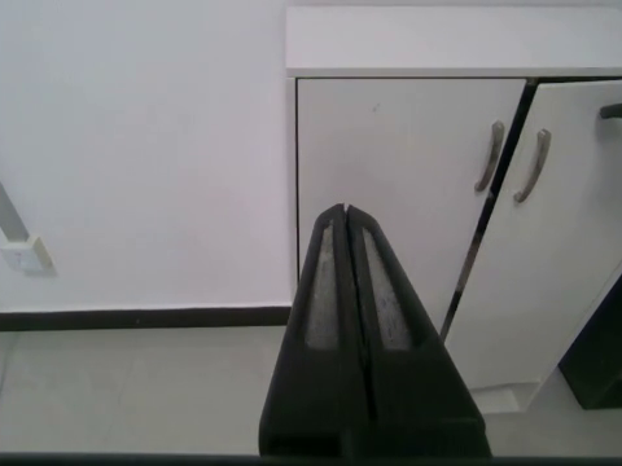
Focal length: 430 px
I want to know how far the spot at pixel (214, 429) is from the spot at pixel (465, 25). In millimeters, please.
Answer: 833 mm
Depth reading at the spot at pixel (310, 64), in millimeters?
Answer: 393 mm
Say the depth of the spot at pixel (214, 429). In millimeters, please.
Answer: 866 mm
